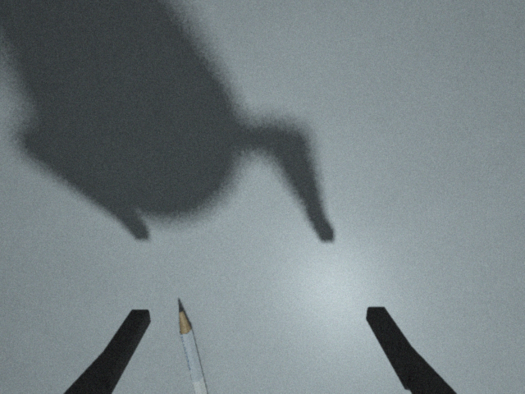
For a straight-on approach to the spot at pixel (212,130), shift the end effector 2.5 cm to the left and 7.9 cm up.
Measured at the fingertips, my distance to the pencil is 7.2 cm.
In camera coordinates, the spot at pixel (212,130) has a depth of 14.0 cm.
The side-to-side move that centers the gripper on the spot at pixel (358,135) is 5.5 cm to the right.
The planar move that aligns the end effector with the spot at pixel (366,334) is 6.7 cm to the right and 4.5 cm down.
In the pointing direction, the distance still to close between the jaws and the spot at pixel (358,135) is 4.9 cm.
For pointing at the spot at pixel (358,135), the required shift in the wrist image is up.
